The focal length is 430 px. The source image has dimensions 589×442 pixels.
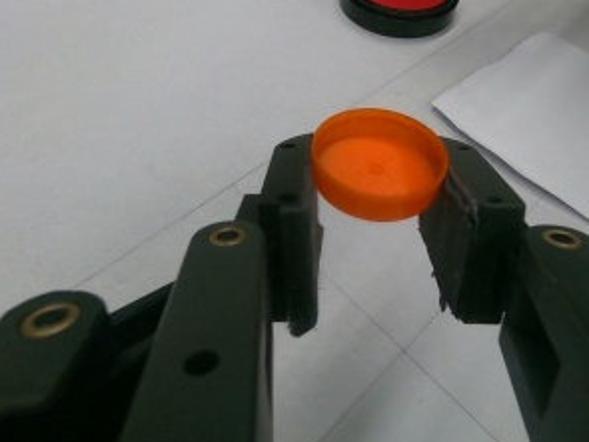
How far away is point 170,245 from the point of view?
0.166 meters

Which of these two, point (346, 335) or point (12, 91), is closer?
point (346, 335)

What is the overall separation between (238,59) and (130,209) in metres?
0.099

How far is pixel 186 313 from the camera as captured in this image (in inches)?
2.52

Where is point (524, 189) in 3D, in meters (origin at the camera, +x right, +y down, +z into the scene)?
(0.099, -0.014, 0.177)

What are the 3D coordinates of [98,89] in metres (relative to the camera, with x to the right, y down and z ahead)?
(-0.091, -0.062, 0.212)

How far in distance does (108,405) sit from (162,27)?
0.723ft

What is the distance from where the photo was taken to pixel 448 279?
0.301 ft

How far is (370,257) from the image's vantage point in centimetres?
16.2

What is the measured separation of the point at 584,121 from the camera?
198 mm

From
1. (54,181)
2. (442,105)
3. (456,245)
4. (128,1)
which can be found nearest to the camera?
(456,245)

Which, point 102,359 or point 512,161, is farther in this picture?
point 512,161

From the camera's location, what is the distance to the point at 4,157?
7.47 inches

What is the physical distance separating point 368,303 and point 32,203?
133 millimetres

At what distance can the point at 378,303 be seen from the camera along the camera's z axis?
152mm

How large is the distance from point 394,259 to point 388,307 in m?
0.019

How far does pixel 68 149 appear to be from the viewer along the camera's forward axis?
0.192 metres

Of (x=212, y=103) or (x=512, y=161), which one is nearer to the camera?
(x=512, y=161)

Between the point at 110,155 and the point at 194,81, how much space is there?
55 millimetres

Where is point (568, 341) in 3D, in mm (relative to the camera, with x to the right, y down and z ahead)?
(39, 17, 58)

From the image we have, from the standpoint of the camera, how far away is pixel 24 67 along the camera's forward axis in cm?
22.0

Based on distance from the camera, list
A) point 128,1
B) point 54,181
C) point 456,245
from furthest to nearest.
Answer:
1. point 128,1
2. point 54,181
3. point 456,245

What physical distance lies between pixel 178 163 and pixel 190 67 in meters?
0.062
